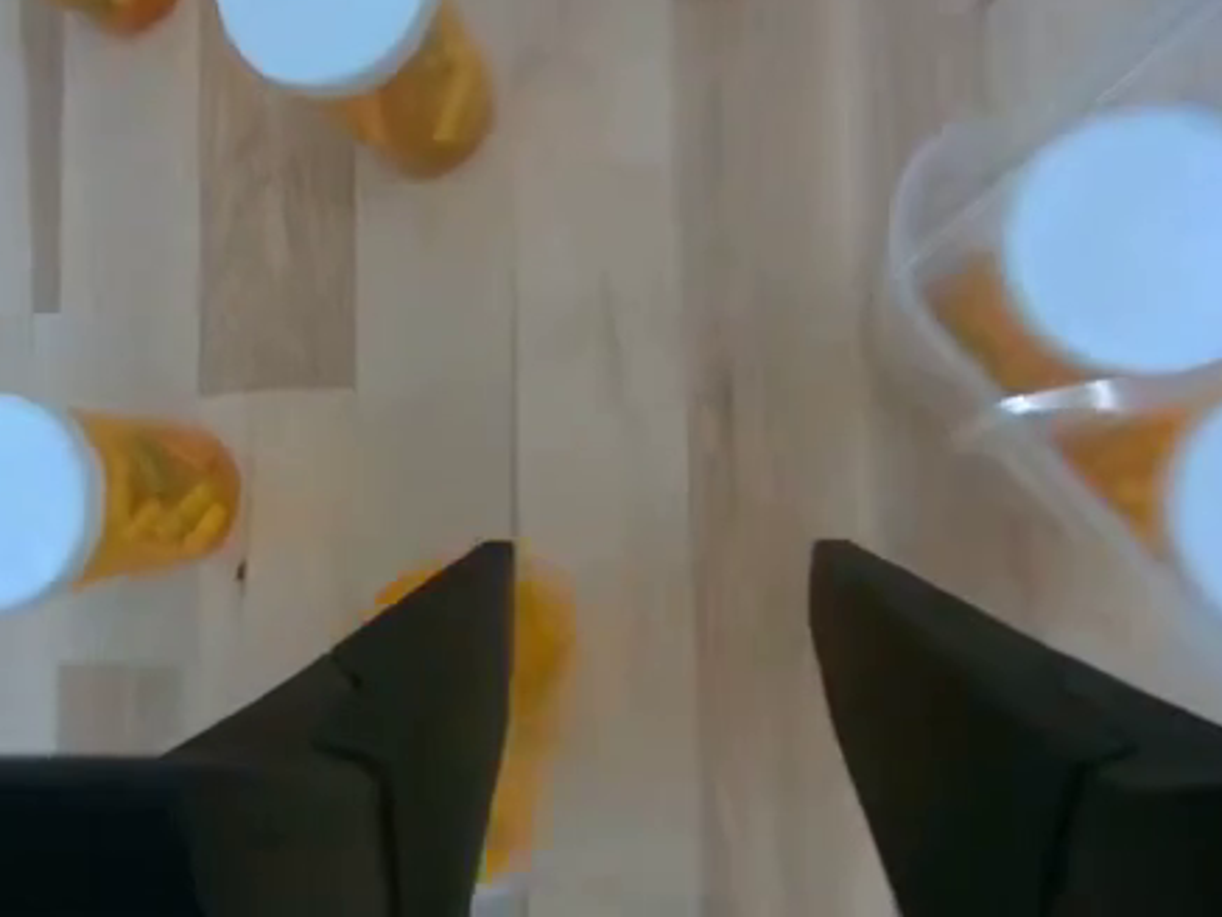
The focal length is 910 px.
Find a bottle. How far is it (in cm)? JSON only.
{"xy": [342, 23], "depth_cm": 17.9}
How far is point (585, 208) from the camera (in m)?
0.237
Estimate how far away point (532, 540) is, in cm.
23.4
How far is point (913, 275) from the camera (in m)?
0.221
